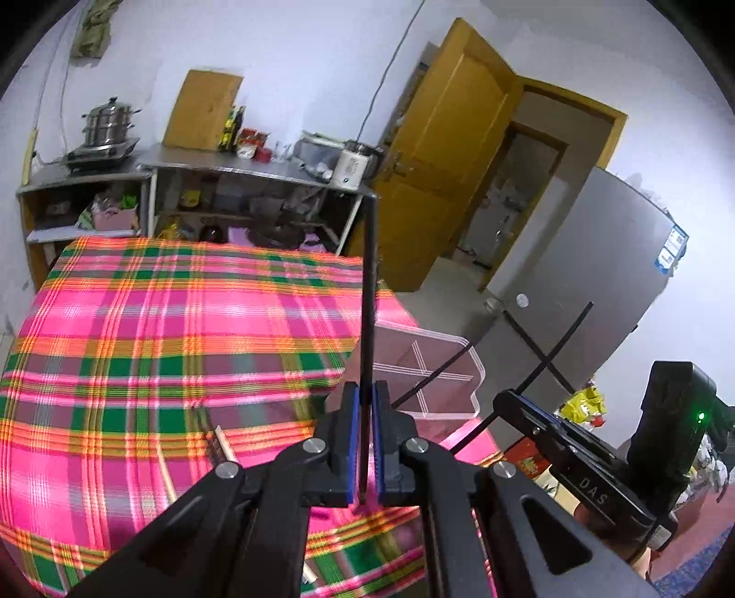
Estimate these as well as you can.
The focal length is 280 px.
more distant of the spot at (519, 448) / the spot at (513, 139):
spot at (513, 139)
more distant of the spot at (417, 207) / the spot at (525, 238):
spot at (525, 238)
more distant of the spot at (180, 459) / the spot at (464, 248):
spot at (464, 248)
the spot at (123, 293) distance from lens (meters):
0.33
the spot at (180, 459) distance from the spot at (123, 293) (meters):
0.29
